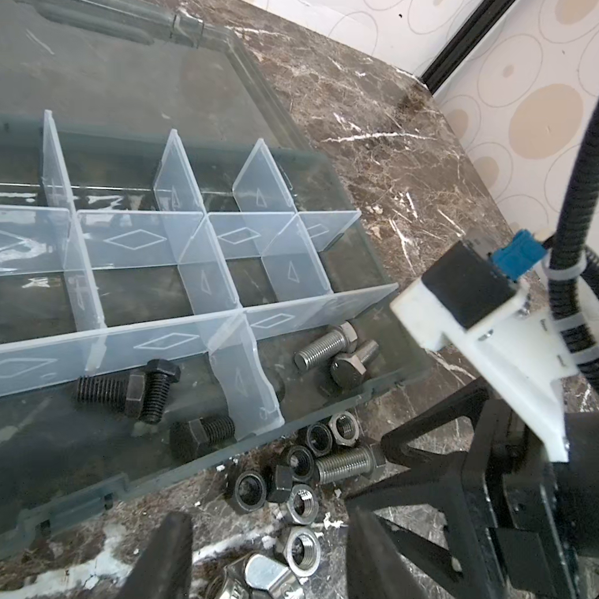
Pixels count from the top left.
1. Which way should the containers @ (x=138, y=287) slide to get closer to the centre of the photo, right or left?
Right.
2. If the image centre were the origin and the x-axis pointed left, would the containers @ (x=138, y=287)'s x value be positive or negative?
Positive.
